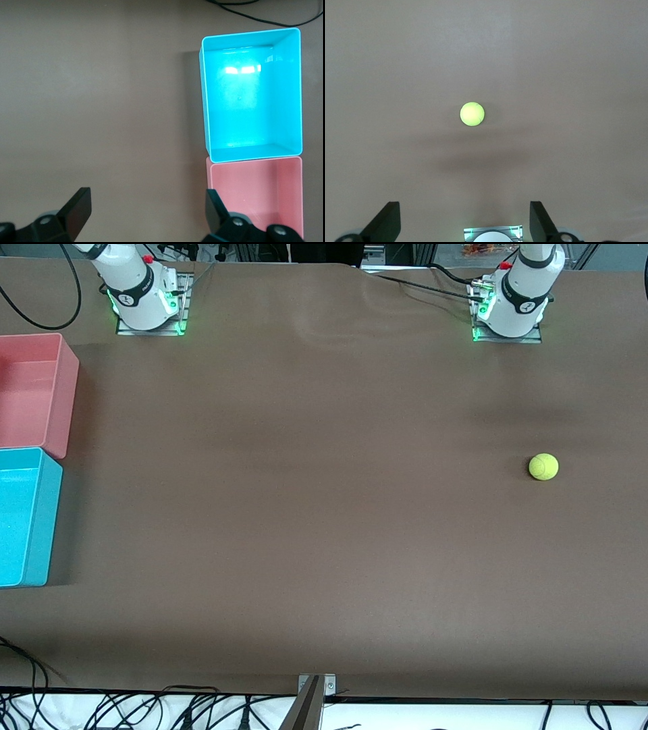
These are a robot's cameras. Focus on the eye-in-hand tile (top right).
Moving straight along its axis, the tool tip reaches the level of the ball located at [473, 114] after 0.43m.
